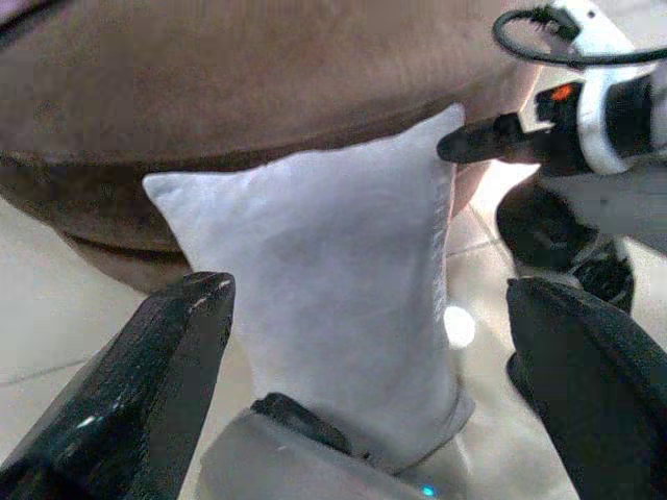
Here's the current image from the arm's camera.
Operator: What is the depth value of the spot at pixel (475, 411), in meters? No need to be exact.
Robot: 0.58 meters
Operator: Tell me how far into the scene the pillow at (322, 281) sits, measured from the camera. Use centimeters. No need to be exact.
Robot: 34 centimeters
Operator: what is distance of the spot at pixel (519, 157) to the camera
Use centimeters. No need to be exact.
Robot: 29 centimeters
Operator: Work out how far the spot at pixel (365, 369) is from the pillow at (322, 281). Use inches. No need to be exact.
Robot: 4 inches
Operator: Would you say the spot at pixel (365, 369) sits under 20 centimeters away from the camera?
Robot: no
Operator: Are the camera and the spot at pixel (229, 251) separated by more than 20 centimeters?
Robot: yes
